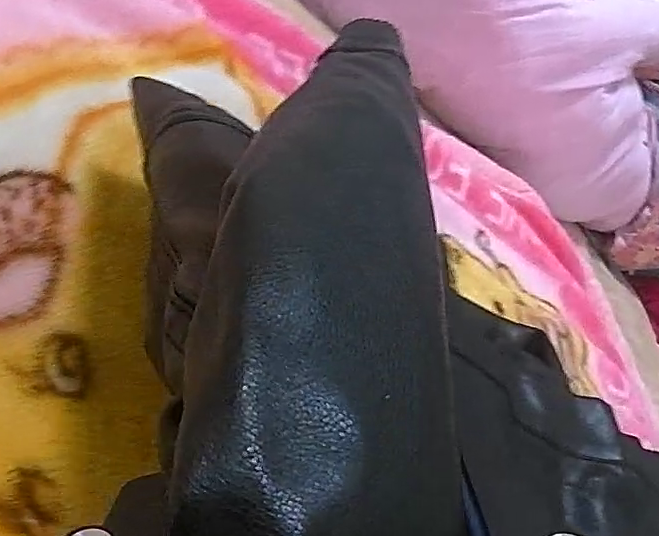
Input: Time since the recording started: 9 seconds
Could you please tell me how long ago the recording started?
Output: 9 seconds ago
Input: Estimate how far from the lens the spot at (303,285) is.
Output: 91 mm or so.
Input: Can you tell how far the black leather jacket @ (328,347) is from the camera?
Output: I'd say 87 mm.
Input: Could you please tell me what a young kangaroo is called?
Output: A young kangaroo is called a joey.
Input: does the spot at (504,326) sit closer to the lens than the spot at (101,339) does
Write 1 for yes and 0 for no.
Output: 0
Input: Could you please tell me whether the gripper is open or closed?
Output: The gripper looks open, with its tips apart at the bottom edge of the picture.
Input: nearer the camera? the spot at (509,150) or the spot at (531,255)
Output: The spot at (531,255) is the nearer one.
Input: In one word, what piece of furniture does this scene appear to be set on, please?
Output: Bed
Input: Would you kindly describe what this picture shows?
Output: A dark, leather-like garment lies bunched up on a soft yellow and pink patterned blanket, with a pink pillow-like item nearby.
